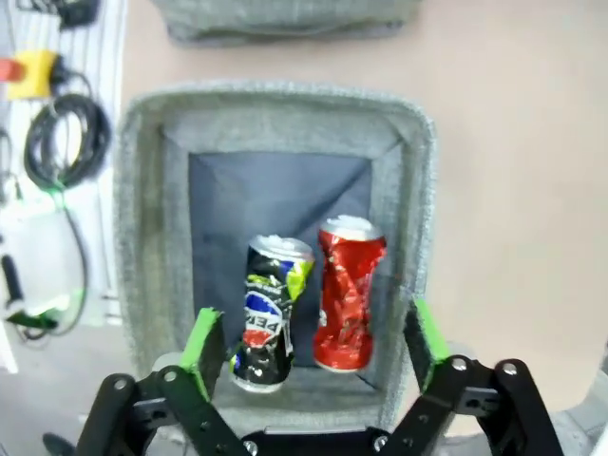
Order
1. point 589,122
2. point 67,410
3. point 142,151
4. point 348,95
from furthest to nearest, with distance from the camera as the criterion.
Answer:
point 67,410 > point 589,122 > point 142,151 > point 348,95

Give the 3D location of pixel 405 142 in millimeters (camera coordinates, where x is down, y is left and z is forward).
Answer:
(-75, -82, 268)

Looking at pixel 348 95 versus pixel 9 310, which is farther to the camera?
pixel 9 310

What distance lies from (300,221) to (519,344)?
283mm

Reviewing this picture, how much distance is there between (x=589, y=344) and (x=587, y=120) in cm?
28.2

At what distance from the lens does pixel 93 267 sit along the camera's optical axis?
1.526ft

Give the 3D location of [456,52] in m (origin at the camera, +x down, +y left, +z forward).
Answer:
(-0.172, -0.143, 0.275)

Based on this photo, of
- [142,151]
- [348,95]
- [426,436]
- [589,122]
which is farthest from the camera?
[589,122]

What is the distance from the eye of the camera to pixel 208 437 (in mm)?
75

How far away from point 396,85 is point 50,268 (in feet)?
1.56

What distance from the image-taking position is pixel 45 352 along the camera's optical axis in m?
1.22

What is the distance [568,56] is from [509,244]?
229 mm

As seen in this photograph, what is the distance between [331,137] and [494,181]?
0.16 metres

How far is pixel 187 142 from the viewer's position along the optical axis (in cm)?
28.5

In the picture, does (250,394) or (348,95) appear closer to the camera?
(348,95)

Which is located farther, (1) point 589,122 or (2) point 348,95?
(1) point 589,122

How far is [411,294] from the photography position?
0.24 m

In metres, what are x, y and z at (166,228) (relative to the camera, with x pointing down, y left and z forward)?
(-0.006, 0.127, 0.302)

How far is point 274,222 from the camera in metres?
0.30

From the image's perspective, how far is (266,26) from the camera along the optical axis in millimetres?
228

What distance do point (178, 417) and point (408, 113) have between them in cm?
21.6

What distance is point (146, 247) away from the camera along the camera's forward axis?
0.27 m

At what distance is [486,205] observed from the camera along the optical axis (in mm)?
302
